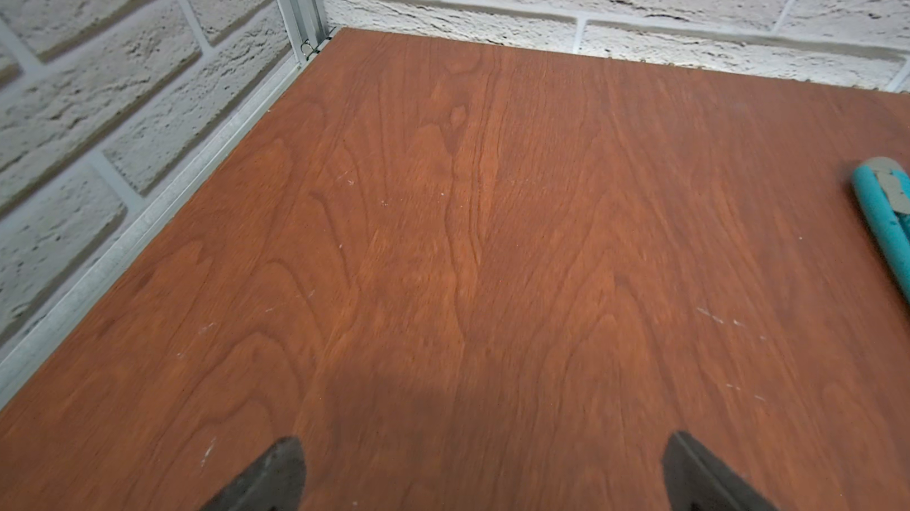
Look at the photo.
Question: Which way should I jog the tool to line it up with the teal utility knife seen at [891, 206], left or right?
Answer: Easy: right.

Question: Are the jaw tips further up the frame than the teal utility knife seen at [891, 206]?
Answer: No.

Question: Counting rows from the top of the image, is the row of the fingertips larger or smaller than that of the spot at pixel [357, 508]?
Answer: The row number is smaller for the fingertips.

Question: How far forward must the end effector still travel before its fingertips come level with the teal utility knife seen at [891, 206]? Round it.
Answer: 15 cm forward.

